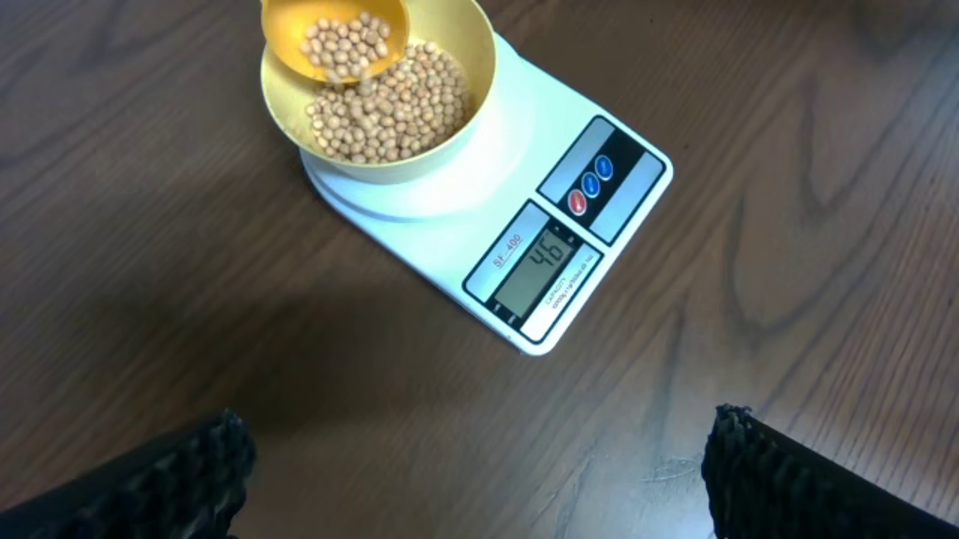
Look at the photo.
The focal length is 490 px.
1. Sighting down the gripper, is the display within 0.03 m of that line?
nope
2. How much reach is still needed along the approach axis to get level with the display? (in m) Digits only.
0.183
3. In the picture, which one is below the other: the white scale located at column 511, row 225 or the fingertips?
the fingertips
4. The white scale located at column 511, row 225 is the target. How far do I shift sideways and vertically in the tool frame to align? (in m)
0.017 to the right and 0.029 down
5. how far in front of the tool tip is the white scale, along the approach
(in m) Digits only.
0.194
